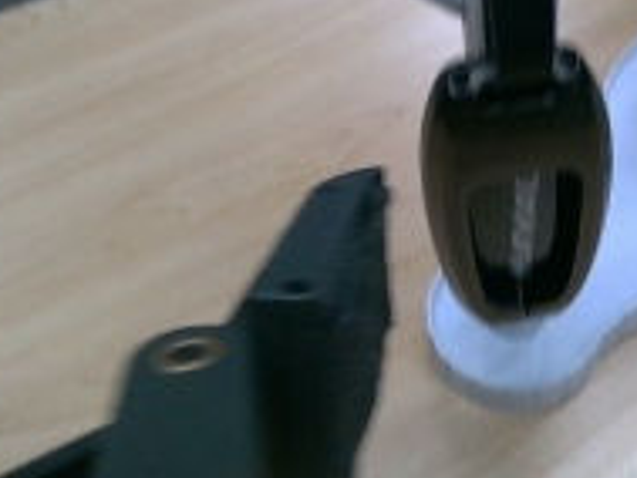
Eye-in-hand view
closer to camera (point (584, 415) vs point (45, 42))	point (584, 415)
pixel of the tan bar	Not in the image.
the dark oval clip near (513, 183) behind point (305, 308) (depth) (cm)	7.8
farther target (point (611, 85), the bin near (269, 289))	No bin visible.
